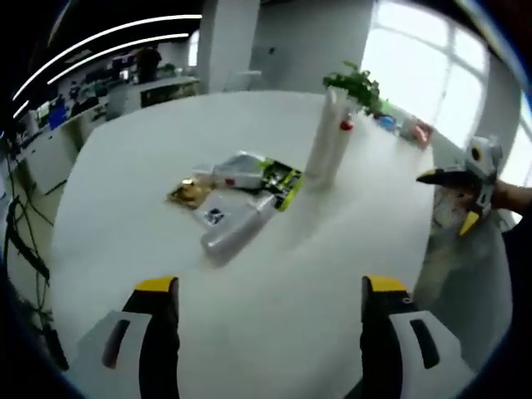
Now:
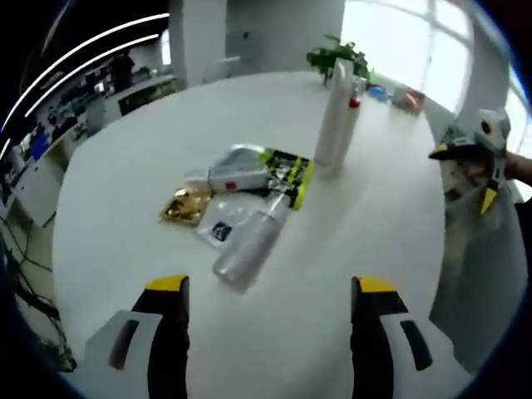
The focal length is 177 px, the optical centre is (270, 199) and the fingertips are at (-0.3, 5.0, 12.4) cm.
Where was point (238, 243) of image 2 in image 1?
[226, 225]
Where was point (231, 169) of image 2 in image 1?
[233, 170]
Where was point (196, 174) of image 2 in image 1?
[203, 168]
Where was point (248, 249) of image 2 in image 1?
[232, 231]
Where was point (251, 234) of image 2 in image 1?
[238, 220]
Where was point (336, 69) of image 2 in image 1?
[327, 96]
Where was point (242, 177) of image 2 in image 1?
[241, 177]
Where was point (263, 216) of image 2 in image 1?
[252, 211]
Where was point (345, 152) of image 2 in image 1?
[335, 169]
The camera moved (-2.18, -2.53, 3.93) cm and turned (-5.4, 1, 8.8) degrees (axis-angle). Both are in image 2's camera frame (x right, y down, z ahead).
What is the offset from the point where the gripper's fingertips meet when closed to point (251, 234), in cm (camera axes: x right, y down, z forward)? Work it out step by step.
In image 1: (238, 220)
Lens distortion: small
With the camera's turn undone = (238, 220) rotated by (5.4, -1, -8.8) degrees = (237, 208)
Parallax in y = 208 - 234 = -26 px
Pixels from centre = 208 - 199 = 9 px
Depth = (focal length * move down - pixels from centre * move ahead) / parallax = (177 * (-2.53) - 9 * 3.93) / (-26) = (-447.81 - 35.37) / (-26) = -483.18 / (-26) = 18.6 cm
Right of the camera: about -1.9 cm
Down from the camera: about 3.8 cm
From the fingertips = (right, down, depth) - fingertips = (-1.9, 3.8, 18.6) - (-0.3, 5.0, 12.4) = (-1.6, -1.2, 6.2) cm
Between the fingers? no
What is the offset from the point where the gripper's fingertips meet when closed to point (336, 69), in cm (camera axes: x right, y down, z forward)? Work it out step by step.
In image 1: (327, 96)
Lens distortion: too large to triangulate
Depth by eye: about 15.1 cm
Right of the camera: about 7.5 cm
Down from the camera: about -14.7 cm
From the fingertips = (right, down, depth) - fingertips = (7.5, -14.7, 15.1) - (-0.3, 5.0, 12.4) = (7.8, -19.7, 2.7) cm
Between the fingers? no
